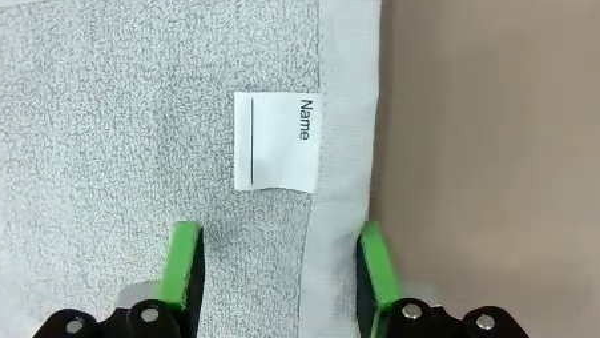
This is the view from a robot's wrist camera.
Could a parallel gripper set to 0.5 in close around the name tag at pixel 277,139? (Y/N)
N
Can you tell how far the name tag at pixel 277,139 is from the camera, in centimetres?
roughly 14.7 cm
